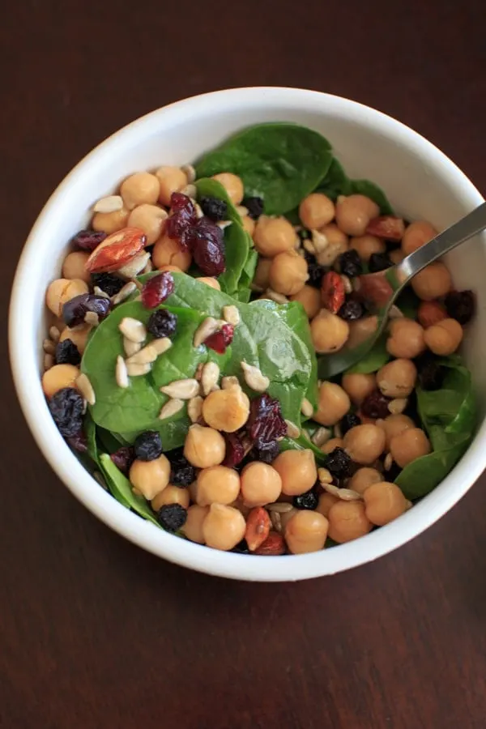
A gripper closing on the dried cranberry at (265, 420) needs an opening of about 0.9 cm.
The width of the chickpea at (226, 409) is 1.0 cm.
